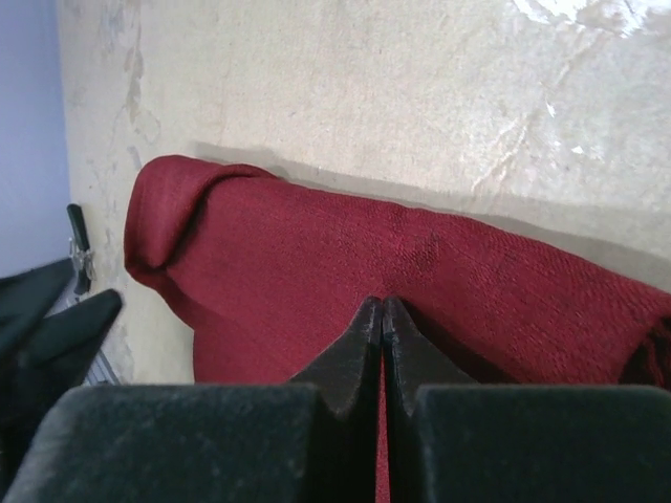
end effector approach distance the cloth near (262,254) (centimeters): 4.0
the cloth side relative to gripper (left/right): left
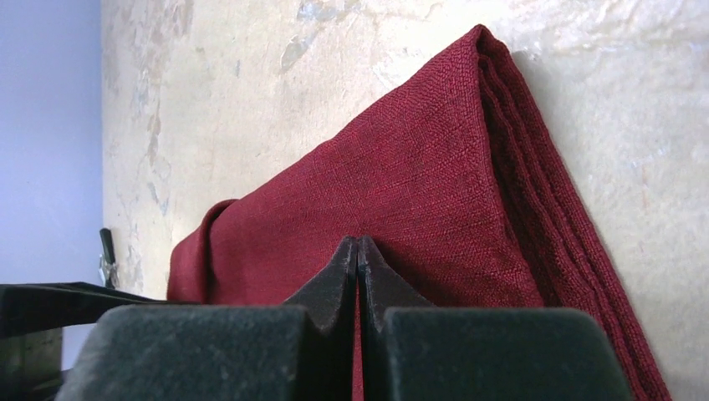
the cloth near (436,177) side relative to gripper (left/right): right
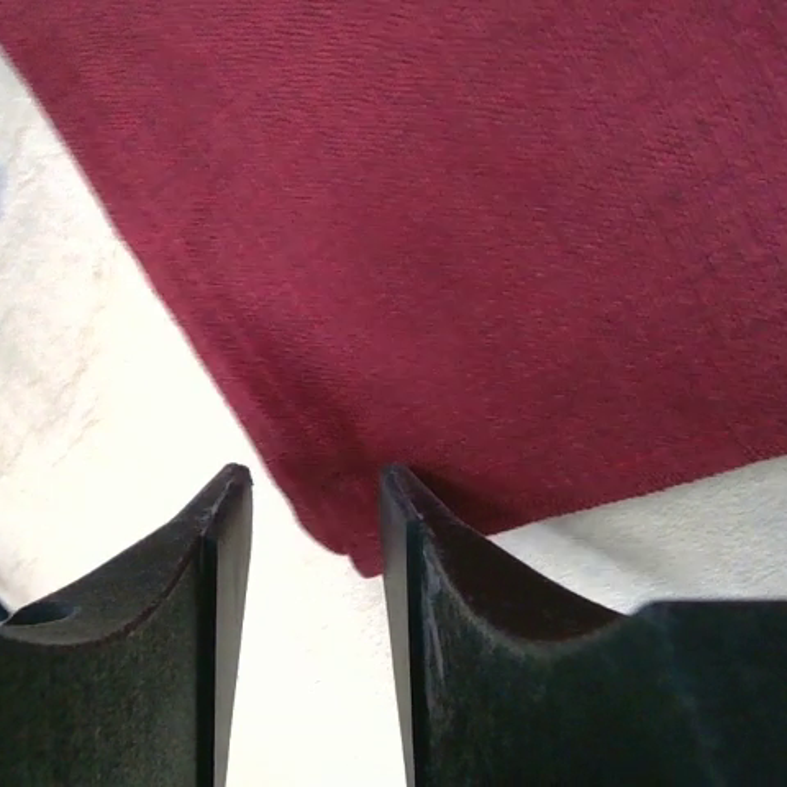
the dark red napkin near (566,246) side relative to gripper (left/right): right
